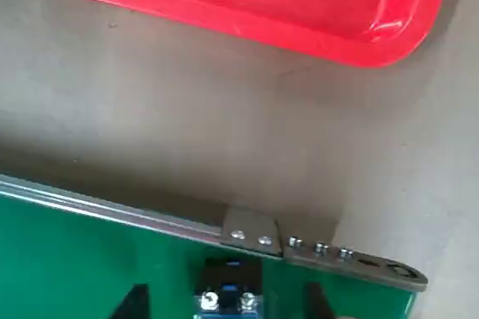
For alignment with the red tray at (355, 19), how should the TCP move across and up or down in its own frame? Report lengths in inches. right: 3.0 inches, up: 5.8 inches
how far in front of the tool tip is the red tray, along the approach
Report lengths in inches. about 2.7 inches
